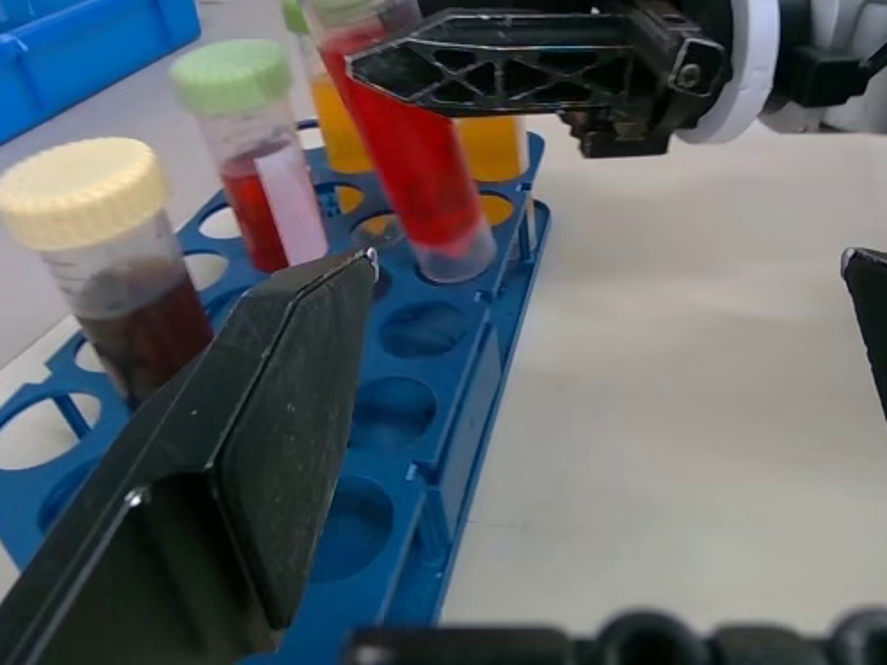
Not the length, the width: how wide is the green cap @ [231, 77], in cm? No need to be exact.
About 3 cm

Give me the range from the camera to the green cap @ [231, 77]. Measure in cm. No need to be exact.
About 20 cm

